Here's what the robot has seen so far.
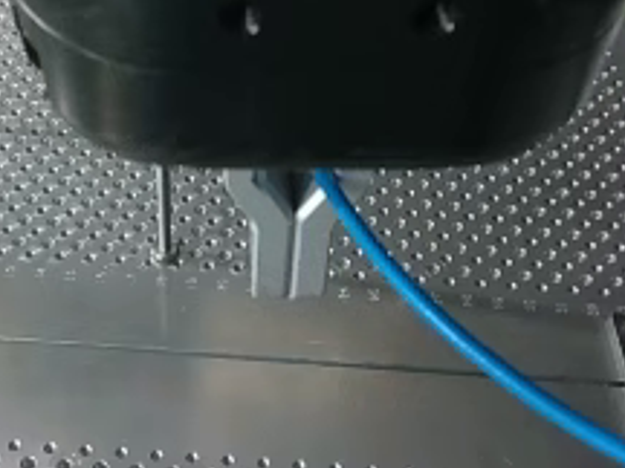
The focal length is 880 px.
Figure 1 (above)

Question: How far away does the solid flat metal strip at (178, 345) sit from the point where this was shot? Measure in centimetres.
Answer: 54.1 cm

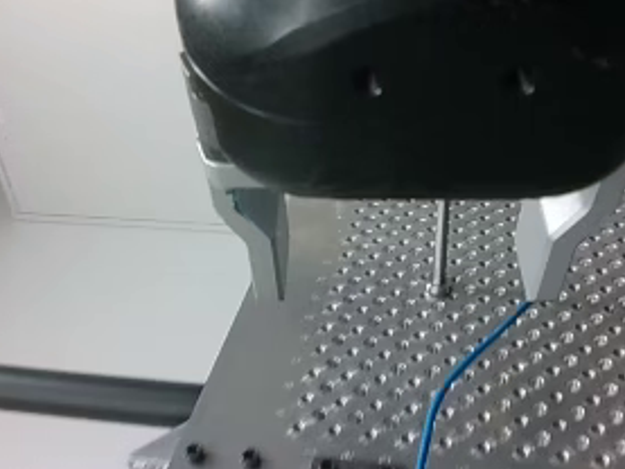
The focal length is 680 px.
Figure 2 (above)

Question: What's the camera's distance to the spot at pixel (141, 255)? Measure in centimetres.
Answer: 171.7 cm

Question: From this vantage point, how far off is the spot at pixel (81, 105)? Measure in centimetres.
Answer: 162.0 cm

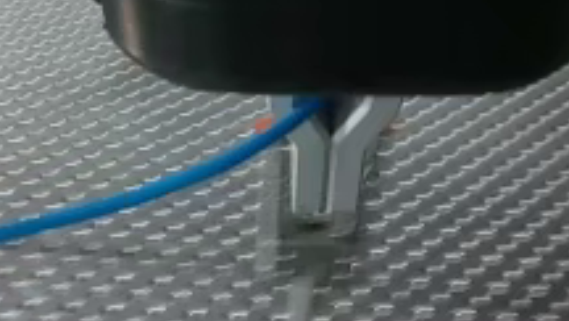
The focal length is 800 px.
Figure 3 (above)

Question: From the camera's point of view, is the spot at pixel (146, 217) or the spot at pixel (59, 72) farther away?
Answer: the spot at pixel (59, 72)

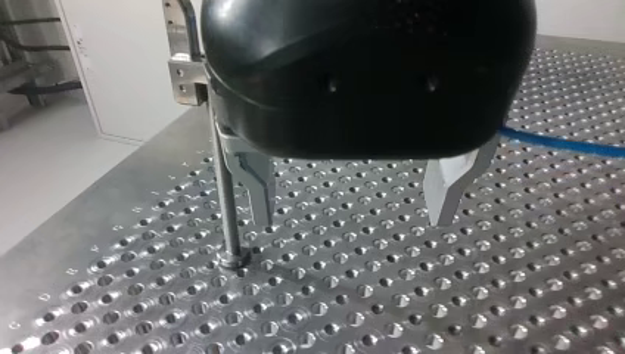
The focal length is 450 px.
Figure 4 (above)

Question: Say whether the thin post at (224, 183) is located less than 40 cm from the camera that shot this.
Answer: yep

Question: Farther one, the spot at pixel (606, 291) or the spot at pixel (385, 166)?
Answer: the spot at pixel (385, 166)

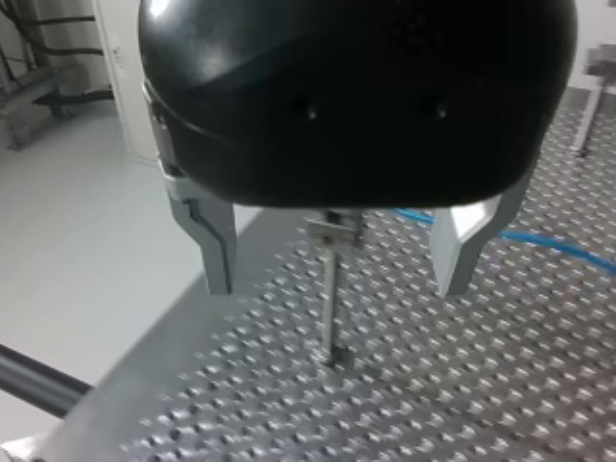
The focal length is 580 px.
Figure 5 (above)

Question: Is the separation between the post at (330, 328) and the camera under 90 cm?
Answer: yep

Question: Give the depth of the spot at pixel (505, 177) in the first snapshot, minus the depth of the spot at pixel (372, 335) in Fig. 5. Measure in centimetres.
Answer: 24.5 cm

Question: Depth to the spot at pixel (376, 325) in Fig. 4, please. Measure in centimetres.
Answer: 23.1 cm

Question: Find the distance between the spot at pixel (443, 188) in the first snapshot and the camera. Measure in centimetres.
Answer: 65.4 cm

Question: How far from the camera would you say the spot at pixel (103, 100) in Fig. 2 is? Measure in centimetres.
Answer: 160.1 cm

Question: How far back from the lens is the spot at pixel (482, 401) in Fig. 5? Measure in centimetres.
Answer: 37.9 cm

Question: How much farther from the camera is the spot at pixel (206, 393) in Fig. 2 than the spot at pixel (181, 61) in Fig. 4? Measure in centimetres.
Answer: 21.4 cm

